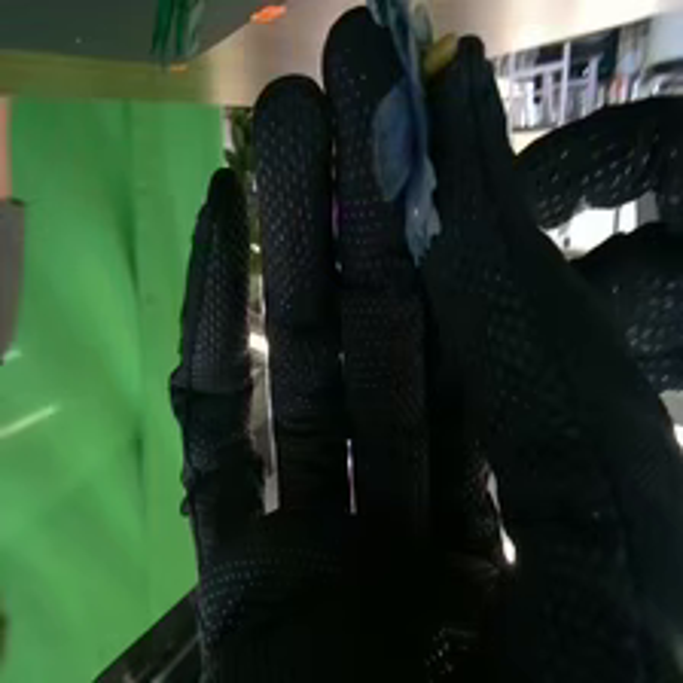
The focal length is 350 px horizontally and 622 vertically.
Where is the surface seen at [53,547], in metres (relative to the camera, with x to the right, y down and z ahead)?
(-0.921, 0.370, 1.080)

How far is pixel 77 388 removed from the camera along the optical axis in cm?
109.1

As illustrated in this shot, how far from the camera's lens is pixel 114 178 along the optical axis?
112.5 cm

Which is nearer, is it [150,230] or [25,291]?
[25,291]

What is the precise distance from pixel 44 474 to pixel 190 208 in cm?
67.4

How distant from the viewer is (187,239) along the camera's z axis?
1.335 meters

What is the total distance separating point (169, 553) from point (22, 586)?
0.427 meters

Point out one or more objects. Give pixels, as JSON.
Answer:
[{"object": "blue flower", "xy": [400, 144]}, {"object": "green sprig", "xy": [175, 28]}]

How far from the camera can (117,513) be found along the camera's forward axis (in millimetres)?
1208

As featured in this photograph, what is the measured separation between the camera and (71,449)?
109.3 centimetres

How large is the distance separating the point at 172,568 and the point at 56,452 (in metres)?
0.488

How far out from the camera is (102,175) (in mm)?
1099

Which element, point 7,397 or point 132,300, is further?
point 132,300

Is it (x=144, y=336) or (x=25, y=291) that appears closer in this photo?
(x=25, y=291)

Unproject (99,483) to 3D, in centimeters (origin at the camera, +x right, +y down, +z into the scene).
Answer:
(-83.4, 27.5, 115.9)

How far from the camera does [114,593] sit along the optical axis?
4.001 ft

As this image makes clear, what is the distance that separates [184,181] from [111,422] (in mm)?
551

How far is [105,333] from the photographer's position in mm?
1139
